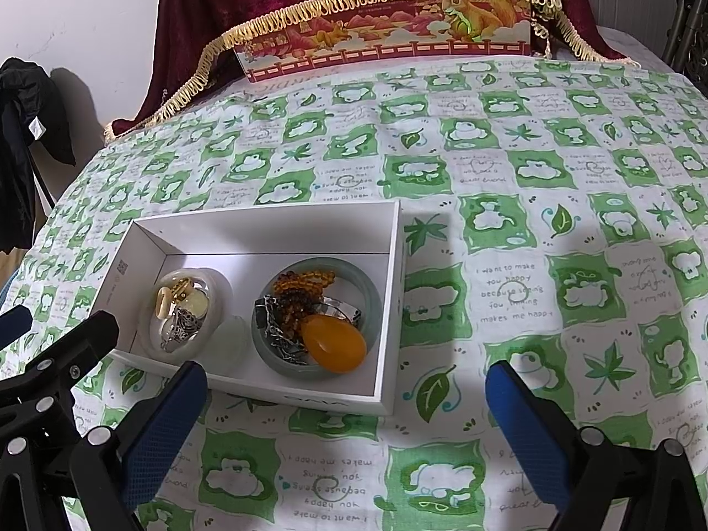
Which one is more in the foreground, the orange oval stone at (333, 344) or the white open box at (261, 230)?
orange oval stone
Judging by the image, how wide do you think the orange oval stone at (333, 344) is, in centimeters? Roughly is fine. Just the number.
2
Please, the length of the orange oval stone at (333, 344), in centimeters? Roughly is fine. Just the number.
3
